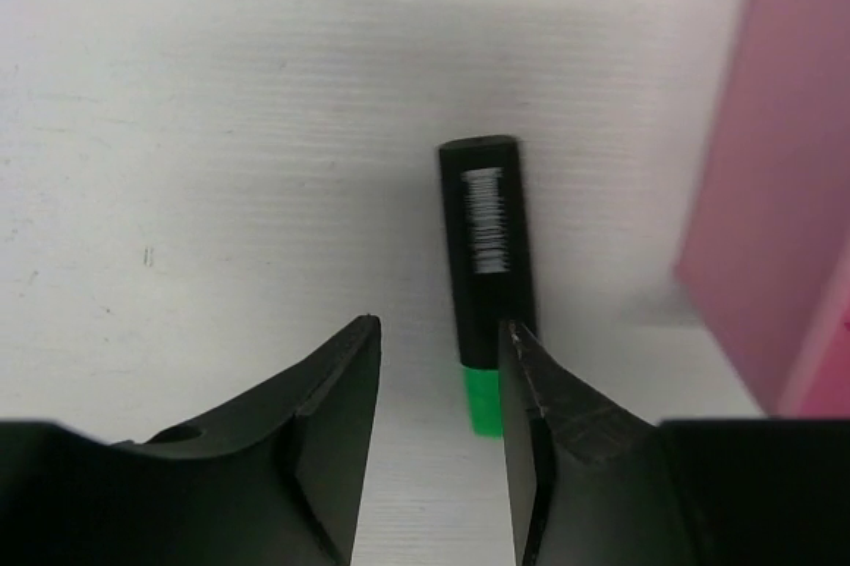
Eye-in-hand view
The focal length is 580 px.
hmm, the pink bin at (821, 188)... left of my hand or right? Right.
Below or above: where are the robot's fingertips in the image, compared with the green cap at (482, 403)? Above.
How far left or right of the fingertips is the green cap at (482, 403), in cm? 1.4 centimeters to the right.
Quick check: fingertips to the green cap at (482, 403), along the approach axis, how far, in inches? 0.3 inches.
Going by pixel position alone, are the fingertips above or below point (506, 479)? Above.
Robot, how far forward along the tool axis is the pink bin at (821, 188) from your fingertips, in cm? 0.5 centimeters.
